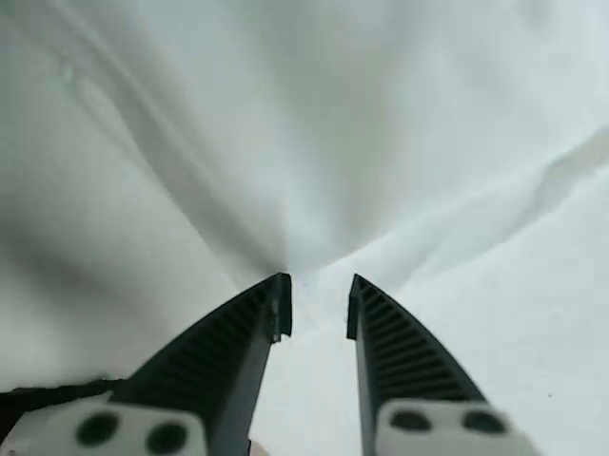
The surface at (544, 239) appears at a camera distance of 136 mm.
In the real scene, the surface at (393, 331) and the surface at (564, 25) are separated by 87 mm, point to point.
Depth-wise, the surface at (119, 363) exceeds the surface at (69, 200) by 34 mm.
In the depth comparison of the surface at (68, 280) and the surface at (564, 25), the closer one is the surface at (564, 25).
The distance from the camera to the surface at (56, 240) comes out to 152 mm.
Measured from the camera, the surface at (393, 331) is 103 mm away.
